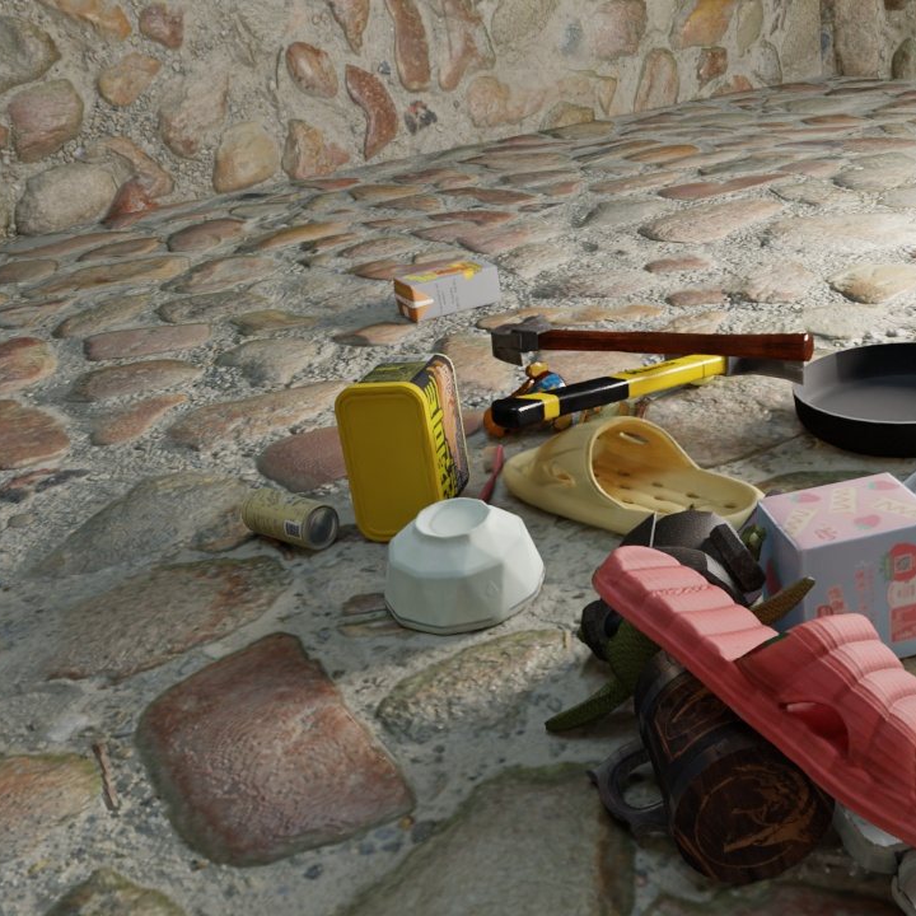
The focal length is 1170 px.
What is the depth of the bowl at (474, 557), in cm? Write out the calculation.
Endpoints: (385, 566), (544, 565)
Physical size ≈ 11.4 cm
Apparent size = sqrt((544 - 385)^2 + (566 - 565)^2) = 159 px
Depth = focal length * physical size / apparent size = 1170 * 11.4 / 159 = 83.9 cm
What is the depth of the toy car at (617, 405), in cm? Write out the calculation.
Endpoints: (576, 417), (648, 408)
Physical size ≈ 6.8 cm
Apparent size = sqrt((648 - 576)^2 + (417 - 408)^2) = 73 px
Depth = focal length * physical size / apparent size = 1170 * 6.8 / 73 = 109.0 cm
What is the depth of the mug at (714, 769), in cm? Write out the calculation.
Endpoints: (634, 689), (815, 847)
Physical size ≈ 12.4 cm
Apparent size = sqrt((815 - 634)^2 + (847 - 689)^2) = 240 px
Depth = focal length * physical size / apparent size = 1170 * 12.4 / 240 = 60.5 cm
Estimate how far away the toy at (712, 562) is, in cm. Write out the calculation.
Endpoints: (546, 727), (813, 580)
Physical size ≈ 18.7 cm
Apparent size = sqrt((813 - 546)^2 + (727 - 580)^2) = 305 px
Depth = focal length * physical size / apparent size = 1170 * 18.7 / 305 = 71.7 cm
